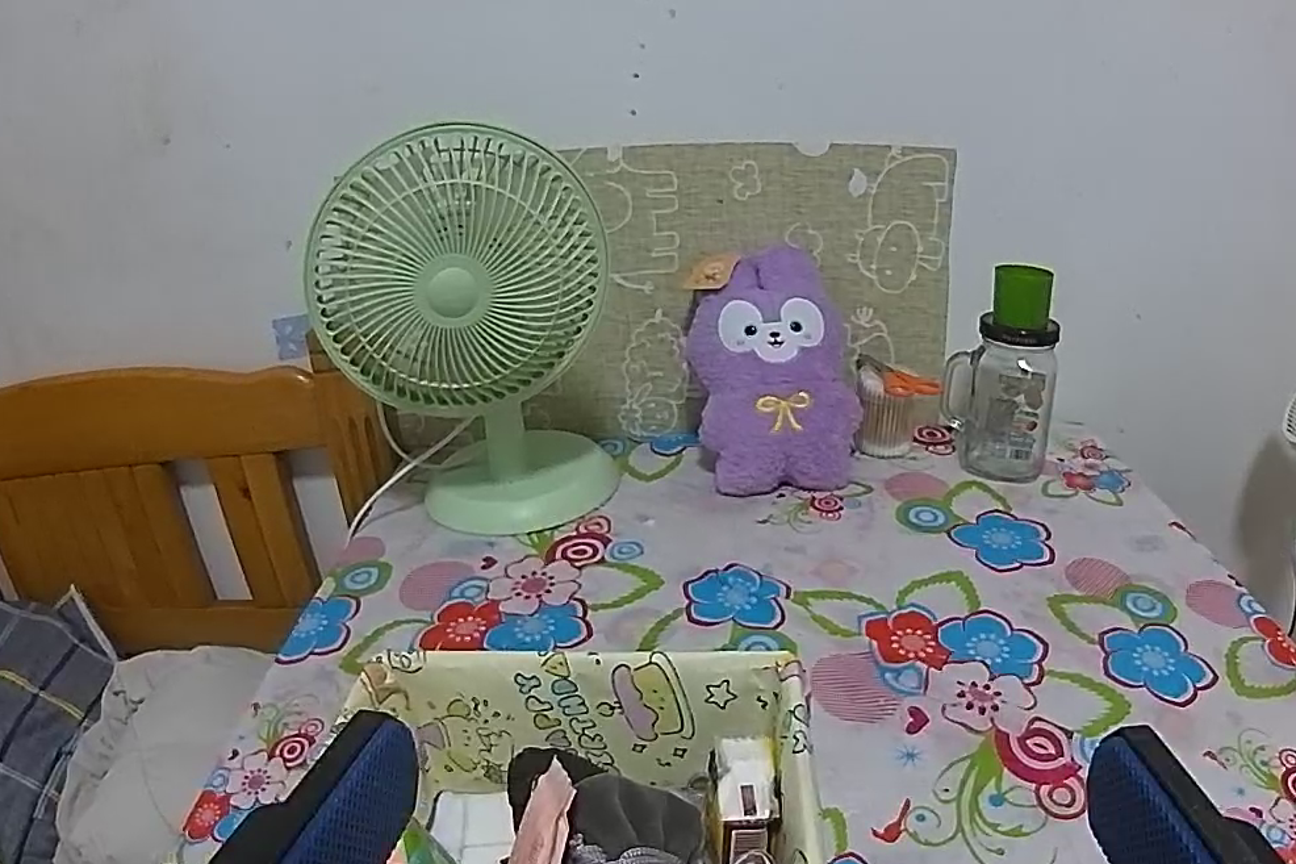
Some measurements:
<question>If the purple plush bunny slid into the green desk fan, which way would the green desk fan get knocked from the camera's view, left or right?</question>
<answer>left</answer>
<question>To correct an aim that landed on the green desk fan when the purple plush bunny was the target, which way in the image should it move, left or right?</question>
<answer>right</answer>
